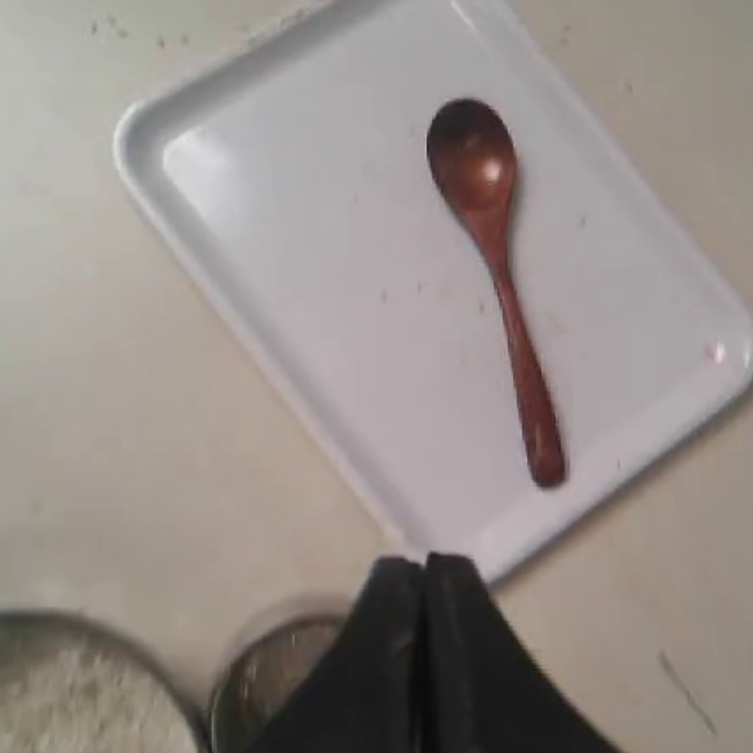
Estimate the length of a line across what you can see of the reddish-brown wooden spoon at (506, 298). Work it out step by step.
Physical size ~ 17.7 cm
Endpoints: (457, 99), (554, 487)
Size in the image = sqrt((554 - 457)**2 + (487 - 99)**2) = 400 px
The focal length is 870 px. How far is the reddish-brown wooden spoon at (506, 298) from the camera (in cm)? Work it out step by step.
Depth = focal length * physical size / size in the image = 870 * 17.7 / 400 = 38.5 cm
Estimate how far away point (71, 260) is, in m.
0.368
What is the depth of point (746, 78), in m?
0.424
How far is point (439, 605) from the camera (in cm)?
9.9
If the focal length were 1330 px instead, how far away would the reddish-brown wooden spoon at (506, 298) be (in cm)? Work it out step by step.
Depth = focal length * physical size / size in the image = 1330 * 17.7 / 400 = 58.9 cm
